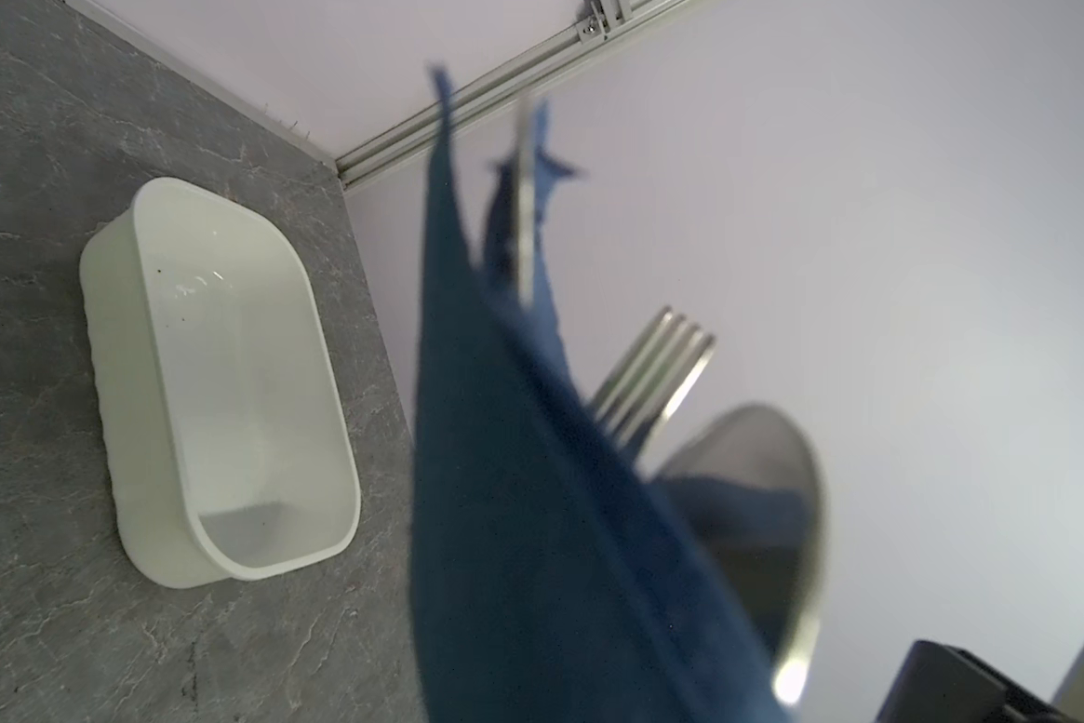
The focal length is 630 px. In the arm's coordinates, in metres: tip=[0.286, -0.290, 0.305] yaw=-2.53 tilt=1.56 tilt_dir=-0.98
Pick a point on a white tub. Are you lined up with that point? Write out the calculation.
White tub: at (215, 381)
Where the gripper would land if lowered straight down: left of the picture
Offset right in the picture ≈ 0.051 m
Offset up in the picture ≈ 0.337 m
Picture right, in the arm's axes = (cos(yaw), sin(yaw)) = (cos(-2.53), sin(-2.53)) = (-0.819, -0.574)
Picture up, in the arm's axes = (-sin(yaw), cos(yaw)) = (0.574, -0.819)
Move = offset right * picture right + offset up * picture up = 0.051 * (-0.819, -0.574) + 0.337 * (0.574, -0.819) = (0.152, -0.305) m
New position = tip + move = (0.286, -0.290) + (0.152, -0.305) = (0.438, -0.595) m
Length of the move = sqrt(0.152^2 + (-0.305)^2) = 0.341 m
Lined up (within 0.02 m)? 0.341 >= 0.02, so no
